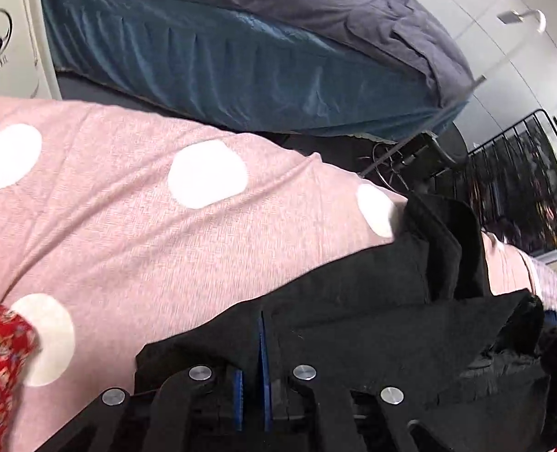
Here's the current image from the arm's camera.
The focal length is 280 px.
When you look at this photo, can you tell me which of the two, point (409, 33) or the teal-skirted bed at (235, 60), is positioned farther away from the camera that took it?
teal-skirted bed at (235, 60)
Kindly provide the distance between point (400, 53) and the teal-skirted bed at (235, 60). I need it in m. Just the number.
0.437
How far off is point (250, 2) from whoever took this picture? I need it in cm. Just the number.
52.4
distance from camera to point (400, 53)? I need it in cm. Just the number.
52.0
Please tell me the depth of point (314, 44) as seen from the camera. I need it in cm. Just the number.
59.1
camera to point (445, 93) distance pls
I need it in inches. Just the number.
22.6
